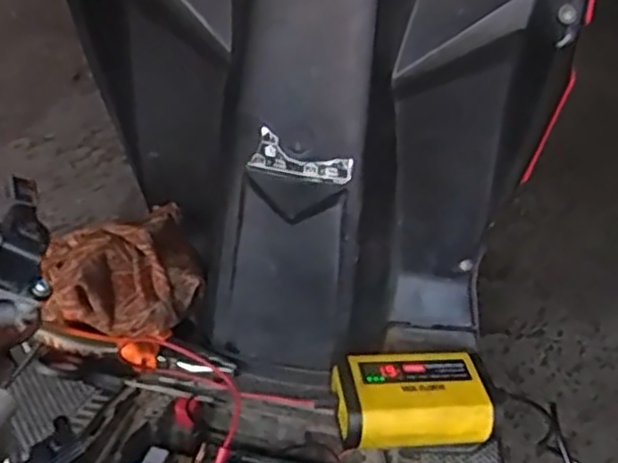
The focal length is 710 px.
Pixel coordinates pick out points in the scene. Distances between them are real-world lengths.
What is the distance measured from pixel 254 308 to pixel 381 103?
0.645 ft

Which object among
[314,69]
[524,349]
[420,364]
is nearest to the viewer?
[314,69]

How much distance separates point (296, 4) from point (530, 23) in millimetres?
158

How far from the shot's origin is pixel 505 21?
0.477m

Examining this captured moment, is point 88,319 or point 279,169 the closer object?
point 279,169

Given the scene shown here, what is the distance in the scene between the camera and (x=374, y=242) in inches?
22.60

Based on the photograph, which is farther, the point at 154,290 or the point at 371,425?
the point at 154,290

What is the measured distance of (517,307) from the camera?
3.579 feet

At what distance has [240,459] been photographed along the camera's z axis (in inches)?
21.81

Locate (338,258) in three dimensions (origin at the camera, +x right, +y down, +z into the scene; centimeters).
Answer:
(2.3, 2.1, 55.8)

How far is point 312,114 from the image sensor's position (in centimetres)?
51.3

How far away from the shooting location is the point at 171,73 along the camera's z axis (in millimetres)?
585

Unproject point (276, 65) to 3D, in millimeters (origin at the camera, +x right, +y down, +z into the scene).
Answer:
(-23, -118, 509)

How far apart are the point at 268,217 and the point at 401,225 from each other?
0.128m

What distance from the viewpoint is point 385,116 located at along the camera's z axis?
52.9 centimetres

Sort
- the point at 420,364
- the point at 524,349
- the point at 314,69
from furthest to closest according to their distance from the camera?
the point at 524,349, the point at 420,364, the point at 314,69

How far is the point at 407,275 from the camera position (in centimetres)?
65.3

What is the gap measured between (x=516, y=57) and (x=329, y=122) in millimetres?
138

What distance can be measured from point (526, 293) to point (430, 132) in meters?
0.653

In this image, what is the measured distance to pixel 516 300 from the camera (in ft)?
3.608

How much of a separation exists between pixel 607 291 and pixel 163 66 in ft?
2.907

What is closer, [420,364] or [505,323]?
[420,364]

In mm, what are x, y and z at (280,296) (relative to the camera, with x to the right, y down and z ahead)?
(-22, 52, 576)
